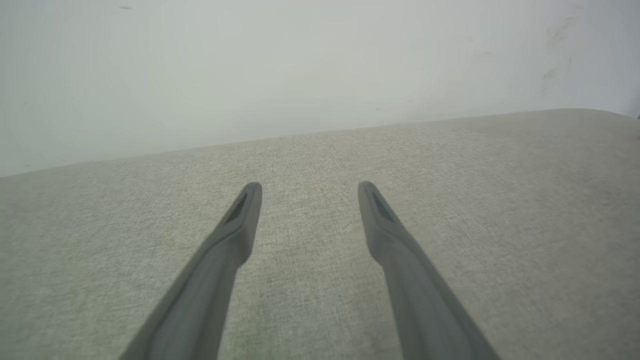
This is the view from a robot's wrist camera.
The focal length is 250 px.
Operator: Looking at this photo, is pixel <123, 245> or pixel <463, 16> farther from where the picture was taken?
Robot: Between pixel <463, 16> and pixel <123, 245>, the one that lies farther from the camera is pixel <463, 16>.
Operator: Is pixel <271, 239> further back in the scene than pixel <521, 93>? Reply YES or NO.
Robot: NO
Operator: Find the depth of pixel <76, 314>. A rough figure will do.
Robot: The depth of pixel <76, 314> is 128 millimetres.
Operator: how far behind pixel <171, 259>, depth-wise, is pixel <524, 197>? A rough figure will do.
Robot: Depth-wise, pixel <524, 197> exceeds pixel <171, 259> by 44 millimetres.
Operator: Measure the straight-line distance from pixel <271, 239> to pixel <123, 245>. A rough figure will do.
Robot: The actual distance between pixel <271, 239> and pixel <123, 245> is close to 108 millimetres.
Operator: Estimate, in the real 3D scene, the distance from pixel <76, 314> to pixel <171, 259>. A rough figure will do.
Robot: The vector from pixel <76, 314> to pixel <171, 259> has a length of 55 millimetres.
